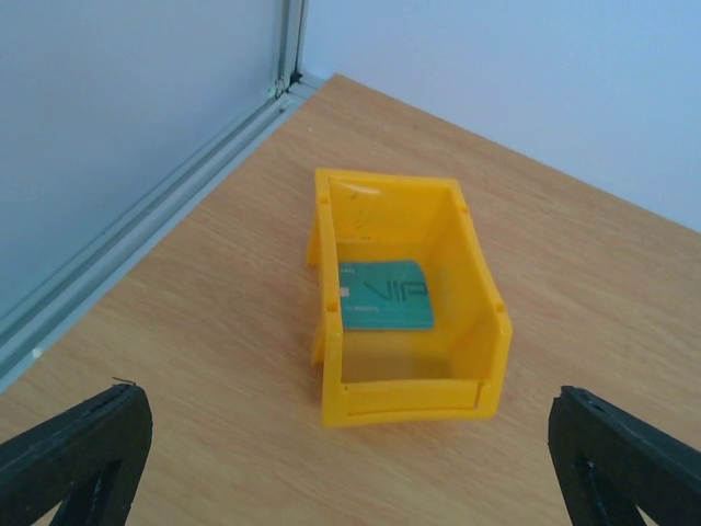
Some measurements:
Tell me if the teal card is on the right or left side of the gripper as shown in the photo.
right

Quick check: is the hand left or right of the yellow bin seen at (468, 344) in the frame?
left

